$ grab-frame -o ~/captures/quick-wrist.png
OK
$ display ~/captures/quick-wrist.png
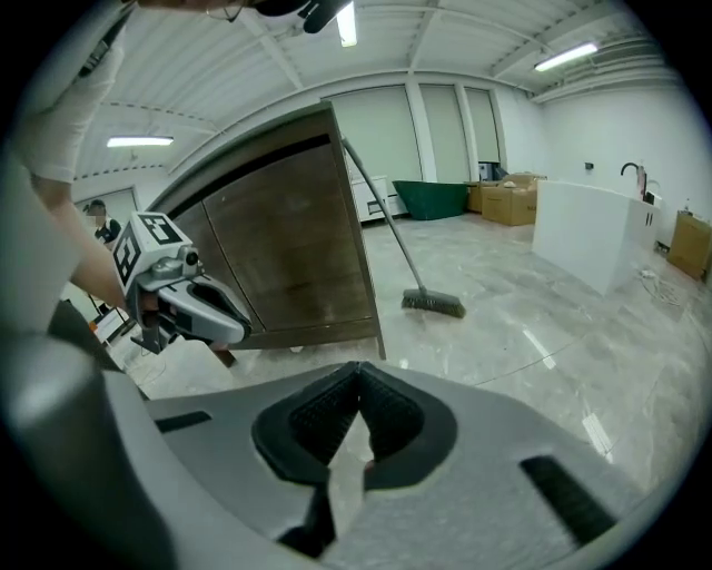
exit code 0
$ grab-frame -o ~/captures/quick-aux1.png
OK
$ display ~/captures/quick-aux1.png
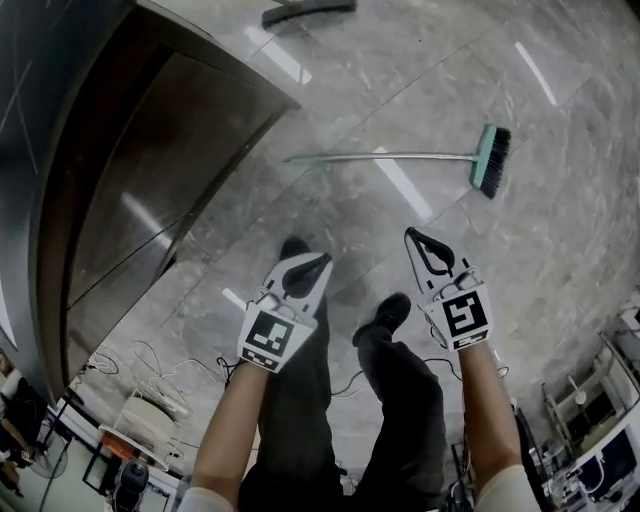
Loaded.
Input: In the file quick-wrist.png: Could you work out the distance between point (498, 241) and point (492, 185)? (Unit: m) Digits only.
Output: 1.58
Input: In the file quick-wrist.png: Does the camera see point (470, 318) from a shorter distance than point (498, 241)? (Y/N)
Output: Y
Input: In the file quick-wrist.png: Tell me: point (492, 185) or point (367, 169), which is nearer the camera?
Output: point (492, 185)
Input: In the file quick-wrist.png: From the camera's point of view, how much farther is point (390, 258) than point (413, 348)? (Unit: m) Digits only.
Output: 0.81
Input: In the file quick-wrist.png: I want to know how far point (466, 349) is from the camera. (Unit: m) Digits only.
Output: 0.54
